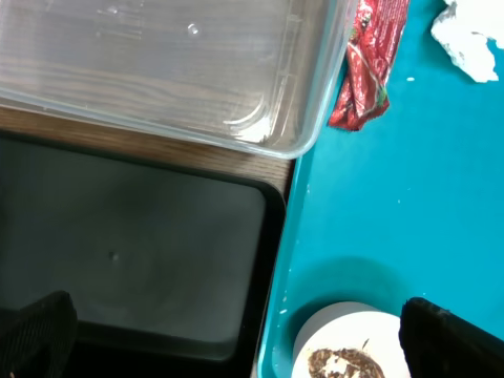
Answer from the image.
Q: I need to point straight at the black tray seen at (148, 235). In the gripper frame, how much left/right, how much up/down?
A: Left 3.2 in; down 3.9 in
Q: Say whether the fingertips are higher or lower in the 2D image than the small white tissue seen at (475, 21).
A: Lower
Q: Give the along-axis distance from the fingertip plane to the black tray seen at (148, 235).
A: 7.3 in
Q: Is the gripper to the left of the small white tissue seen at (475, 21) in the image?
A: Yes
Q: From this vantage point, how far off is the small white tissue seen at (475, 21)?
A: 10.6 in
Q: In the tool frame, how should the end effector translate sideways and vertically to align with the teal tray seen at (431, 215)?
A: Right 7.0 in; down 3.5 in
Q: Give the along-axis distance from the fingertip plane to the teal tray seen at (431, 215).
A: 8.0 in
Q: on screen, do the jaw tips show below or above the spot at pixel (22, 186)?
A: Below
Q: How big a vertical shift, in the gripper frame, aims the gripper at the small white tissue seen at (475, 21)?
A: Up 2.9 in
